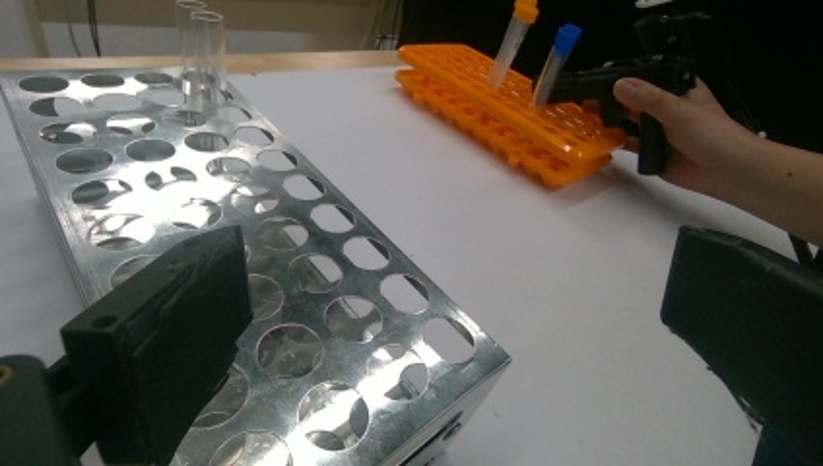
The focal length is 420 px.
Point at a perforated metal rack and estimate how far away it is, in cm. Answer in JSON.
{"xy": [369, 366], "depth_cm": 12.9}
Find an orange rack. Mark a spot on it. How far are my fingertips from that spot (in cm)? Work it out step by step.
Where the fingertips would meet: pixel (448, 240), depth ~ 11.2 cm
Orange rack: pixel (556, 142), depth ~ 37.7 cm
Ahead = object depth - fingertip depth = 37.7 - 11.2 = 26.5 cm
Right of the fingertips ~ 12.0 cm
Down from the fingertips ~ -8.3 cm
Distance = sqrt(ahead**2 + right**2 + down**2) = sqrt(26.5**2 + 12.0**2 + (-8.3)**2) = 30.3 cm
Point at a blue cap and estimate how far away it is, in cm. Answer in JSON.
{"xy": [567, 35], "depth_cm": 34.2}
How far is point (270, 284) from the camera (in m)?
0.142
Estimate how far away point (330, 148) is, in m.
0.363
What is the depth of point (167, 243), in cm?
14.4
